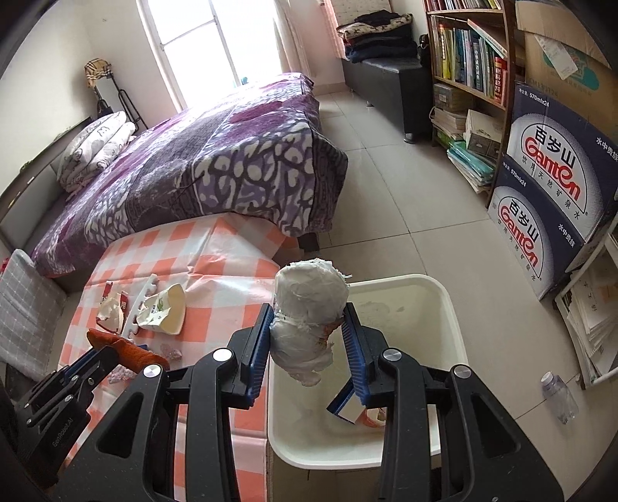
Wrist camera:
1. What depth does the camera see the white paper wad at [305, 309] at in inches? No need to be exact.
4 in
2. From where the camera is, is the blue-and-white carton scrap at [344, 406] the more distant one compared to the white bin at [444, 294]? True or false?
true
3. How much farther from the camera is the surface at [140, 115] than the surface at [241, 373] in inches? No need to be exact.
71 in
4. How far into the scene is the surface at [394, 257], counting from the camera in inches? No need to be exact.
25 in
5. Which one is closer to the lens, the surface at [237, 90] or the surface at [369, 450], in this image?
the surface at [369, 450]
